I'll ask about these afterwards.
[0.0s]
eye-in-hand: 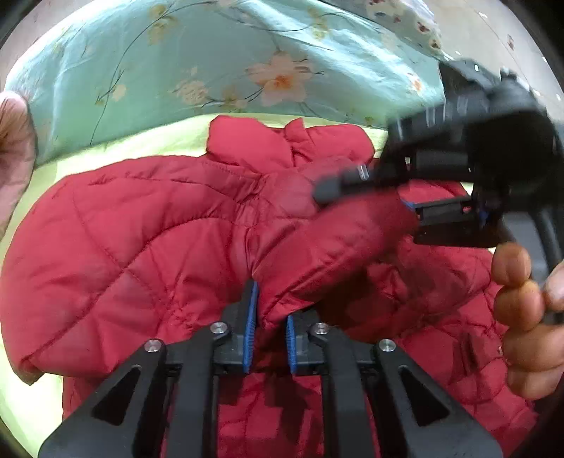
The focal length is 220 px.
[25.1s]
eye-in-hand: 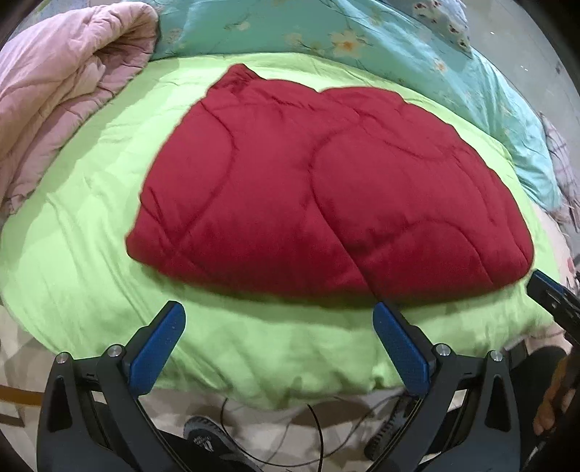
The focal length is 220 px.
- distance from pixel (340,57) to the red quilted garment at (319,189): 54 centimetres.
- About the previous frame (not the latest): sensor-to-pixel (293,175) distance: 15 centimetres.
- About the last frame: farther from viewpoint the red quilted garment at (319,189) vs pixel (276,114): Pixel (276,114).
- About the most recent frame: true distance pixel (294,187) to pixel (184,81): 45 centimetres.
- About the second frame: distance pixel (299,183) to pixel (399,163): 9 centimetres.
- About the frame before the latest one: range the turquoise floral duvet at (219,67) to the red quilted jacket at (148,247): 29 centimetres.
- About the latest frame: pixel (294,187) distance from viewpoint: 15 centimetres.
